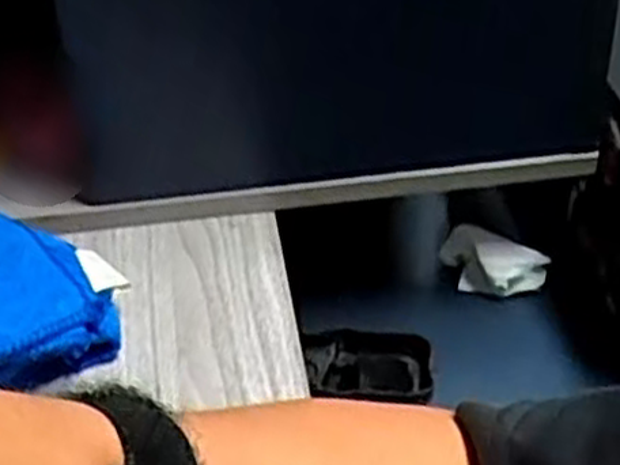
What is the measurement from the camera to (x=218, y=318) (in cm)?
53.1

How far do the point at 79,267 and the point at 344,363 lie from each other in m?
0.191

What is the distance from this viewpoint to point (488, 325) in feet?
2.193

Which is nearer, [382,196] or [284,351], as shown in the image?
[284,351]

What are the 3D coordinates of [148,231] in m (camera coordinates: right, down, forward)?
(-0.096, 0.000, 0.594)

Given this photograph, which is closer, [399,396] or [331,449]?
[331,449]

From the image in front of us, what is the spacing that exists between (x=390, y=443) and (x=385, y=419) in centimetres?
1.6

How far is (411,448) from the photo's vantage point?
10.98 inches

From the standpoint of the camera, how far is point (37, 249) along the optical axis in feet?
1.672

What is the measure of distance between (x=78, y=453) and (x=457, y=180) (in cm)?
43.6

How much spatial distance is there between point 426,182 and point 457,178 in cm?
1.9

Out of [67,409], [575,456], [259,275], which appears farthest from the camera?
[259,275]

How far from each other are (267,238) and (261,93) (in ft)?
0.574

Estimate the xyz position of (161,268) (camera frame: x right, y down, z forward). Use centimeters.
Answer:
(-8.5, 2.1, 56.9)

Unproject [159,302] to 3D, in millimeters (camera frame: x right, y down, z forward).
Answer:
(-82, 38, 544)

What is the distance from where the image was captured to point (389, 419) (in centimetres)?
29.2

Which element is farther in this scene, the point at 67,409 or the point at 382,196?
the point at 382,196

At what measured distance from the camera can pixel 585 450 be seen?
0.853 feet

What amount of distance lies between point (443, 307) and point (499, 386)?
0.079 metres

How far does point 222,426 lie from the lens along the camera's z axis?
0.250 meters

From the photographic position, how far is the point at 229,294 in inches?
21.54

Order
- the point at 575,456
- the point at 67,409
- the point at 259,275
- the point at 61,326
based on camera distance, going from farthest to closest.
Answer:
the point at 259,275
the point at 61,326
the point at 575,456
the point at 67,409

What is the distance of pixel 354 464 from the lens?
26.1 centimetres
